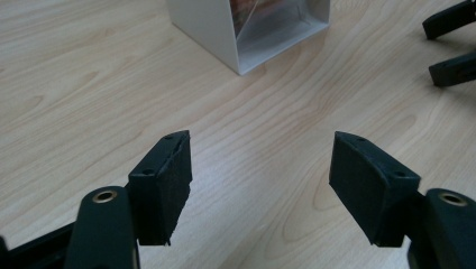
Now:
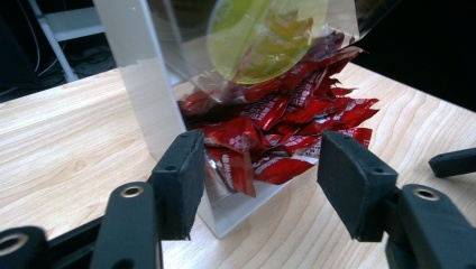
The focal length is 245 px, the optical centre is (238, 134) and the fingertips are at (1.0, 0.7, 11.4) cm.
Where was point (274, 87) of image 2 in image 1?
out of view
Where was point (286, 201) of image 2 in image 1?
[297, 54]
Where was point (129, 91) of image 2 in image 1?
out of view
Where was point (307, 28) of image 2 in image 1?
out of view
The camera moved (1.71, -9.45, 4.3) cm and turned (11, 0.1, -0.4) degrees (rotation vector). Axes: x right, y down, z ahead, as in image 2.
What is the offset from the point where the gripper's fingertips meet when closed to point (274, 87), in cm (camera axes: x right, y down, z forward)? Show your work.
In image 1: out of view, so can't triangulate
Depth by eye ~ 12.5 cm
Right of the camera = (x - centre x) * depth / focal length = (274 - 238) * 12.5 / 245 = 1.8 cm
Down from the camera = (y - centre y) * depth / focal length = (87 - 134) * 12.5 / 245 = -2.4 cm
From the fingertips = (right, down, depth) - fingertips = (1.8, -2.4, 12.5) - (1.0, 0.7, 11.4) = (0.8, -3.1, 1.1) cm
Would the fingertips close on that exact spot? no
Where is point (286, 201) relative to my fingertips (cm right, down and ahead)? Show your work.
In image 1: (297, 54)
Lens distortion: small
Without the rotation = (297, 54) rotated by (-11, -0.1, 0.4) degrees = (294, 104)
Shift in y = 104 - 201 = -97 px
Pixels from centre = 104 - 134 = -30 px
Depth = (focal length * move down - pixels from centre * move ahead) / shift = (245 * (-9.45) - (-30) * 4.3) / (-97) = (-2315.25 - (-129)) / (-97) = -2186.25 / (-97) = 22.5 cm
Right of the camera = (x - centre x) * depth / focal length = (286 - 238) * 22.5 / 245 = 4.4 cm
Down from the camera = (y - centre y) * depth / focal length = (201 - 134) * 22.5 / 245 = 6.2 cm
From the fingertips = (right, down, depth) - fingertips = (4.4, 6.2, 22.5) - (1.0, 0.7, 11.4) = (3.4, 5.5, 11.1) cm
Would the fingertips close on that exact spot? no
